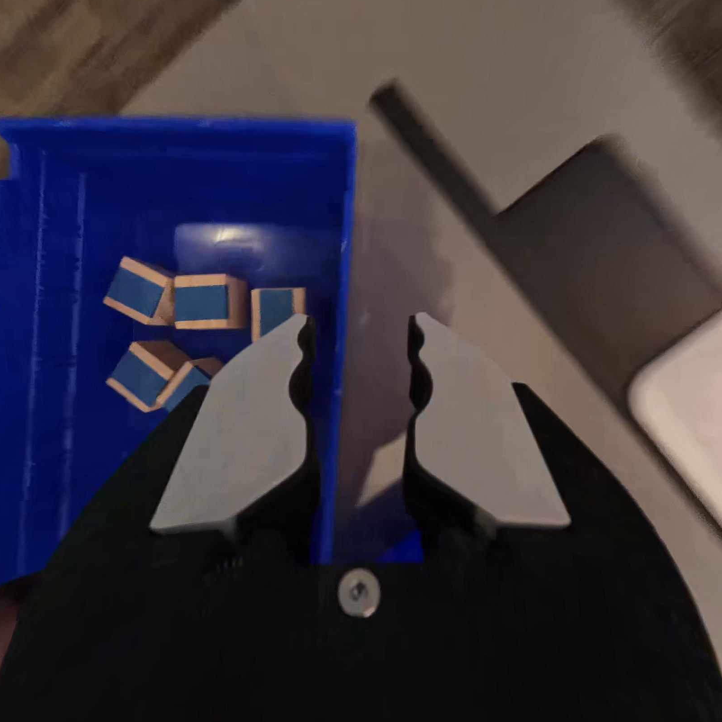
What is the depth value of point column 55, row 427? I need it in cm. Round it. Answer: 26 cm.
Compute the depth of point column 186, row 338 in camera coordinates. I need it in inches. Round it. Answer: 12 in.
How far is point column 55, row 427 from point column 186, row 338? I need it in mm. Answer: 105 mm.
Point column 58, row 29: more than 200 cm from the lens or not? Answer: No.
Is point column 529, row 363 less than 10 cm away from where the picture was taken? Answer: No.
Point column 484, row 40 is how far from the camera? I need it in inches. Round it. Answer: 10 in.
